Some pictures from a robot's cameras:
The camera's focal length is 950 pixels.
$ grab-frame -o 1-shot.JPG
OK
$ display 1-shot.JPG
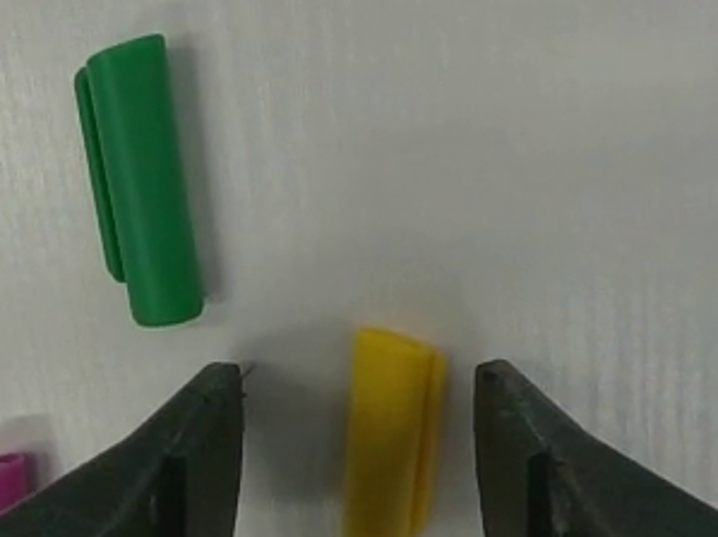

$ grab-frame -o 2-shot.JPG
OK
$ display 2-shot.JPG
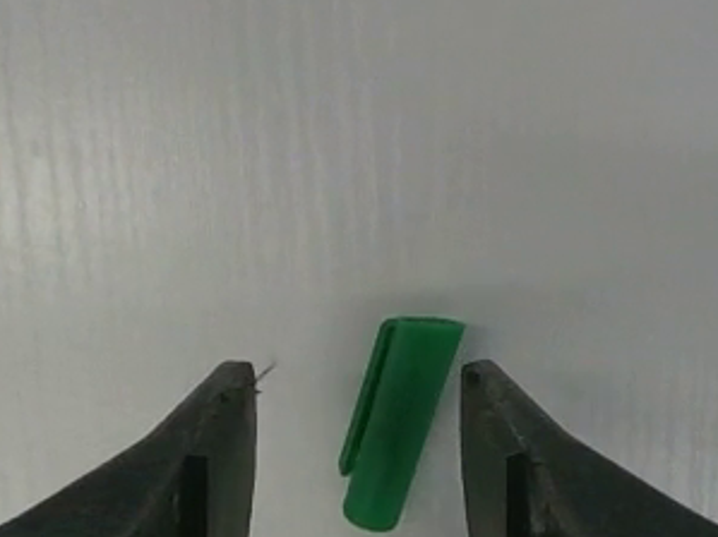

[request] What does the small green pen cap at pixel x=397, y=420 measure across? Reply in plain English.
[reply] I'd say 1.4 cm.
